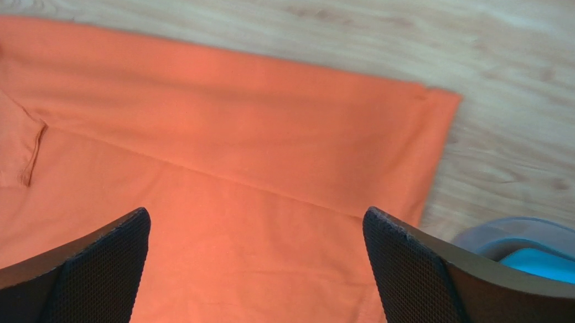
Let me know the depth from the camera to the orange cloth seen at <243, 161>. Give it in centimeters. 32.4 centimeters.
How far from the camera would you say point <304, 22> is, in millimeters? 304 millimeters.
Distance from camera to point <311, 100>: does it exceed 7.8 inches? Yes.
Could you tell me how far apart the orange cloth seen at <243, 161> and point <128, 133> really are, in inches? 4.8 inches.
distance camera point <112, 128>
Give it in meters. 0.343 meters.
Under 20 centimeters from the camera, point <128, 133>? No.
